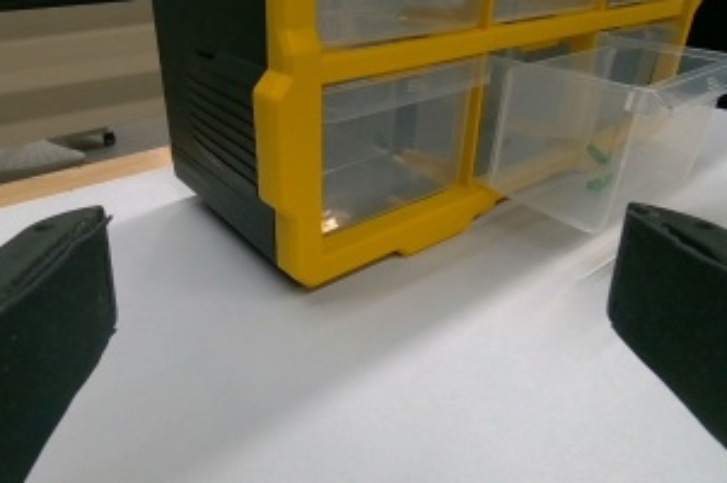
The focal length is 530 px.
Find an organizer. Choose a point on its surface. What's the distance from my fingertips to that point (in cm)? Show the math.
Where the fingertips would meet: pixel (349, 227), depth ≈ 11.4 cm
Organizer: pixel (426, 61), depth ≈ 26.2 cm
Ahead = object depth - fingertip depth = 26.2 - 11.4 = 14.8 cm
Right of the fingertips ≈ 5.1 cm
Down from the fingertips ≈ -7.3 cm
Straight-line distance = √(ahead² + right² + down²) = √(14.8² + 5.1² + (-7.3)²) = 17.3 cm
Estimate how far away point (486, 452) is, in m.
0.188
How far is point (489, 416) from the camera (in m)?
0.202
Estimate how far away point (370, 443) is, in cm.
19.3
